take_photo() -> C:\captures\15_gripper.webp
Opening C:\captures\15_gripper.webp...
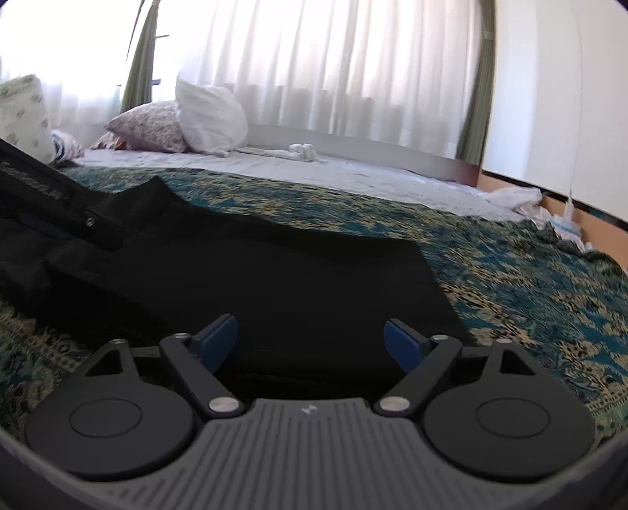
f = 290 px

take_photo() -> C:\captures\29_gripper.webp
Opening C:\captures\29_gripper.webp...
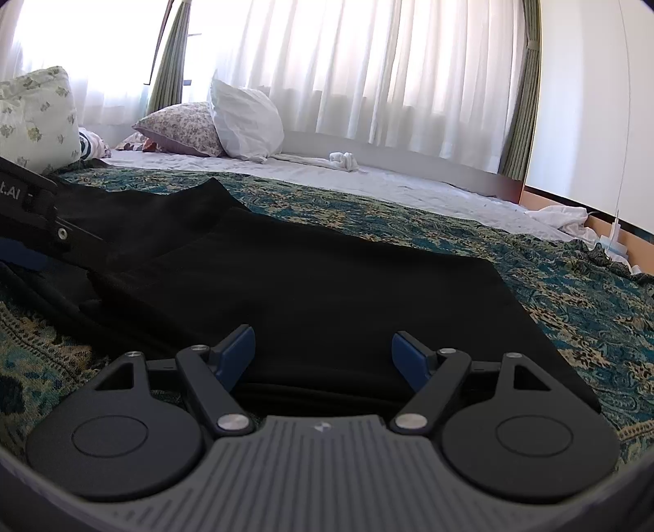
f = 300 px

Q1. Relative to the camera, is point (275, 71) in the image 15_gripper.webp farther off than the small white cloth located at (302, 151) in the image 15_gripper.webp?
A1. Yes.

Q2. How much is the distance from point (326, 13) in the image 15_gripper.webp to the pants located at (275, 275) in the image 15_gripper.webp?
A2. About 183.2 centimeters.

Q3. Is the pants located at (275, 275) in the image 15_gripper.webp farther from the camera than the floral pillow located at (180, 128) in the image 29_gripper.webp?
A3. No.

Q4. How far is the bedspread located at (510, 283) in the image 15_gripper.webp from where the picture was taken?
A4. About 30.1 centimeters.

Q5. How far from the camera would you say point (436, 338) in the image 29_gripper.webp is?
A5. About 16.5 centimeters.

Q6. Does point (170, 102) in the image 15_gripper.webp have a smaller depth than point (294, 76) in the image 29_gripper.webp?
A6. Yes.

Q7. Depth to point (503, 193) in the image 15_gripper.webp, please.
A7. About 94.7 centimeters.

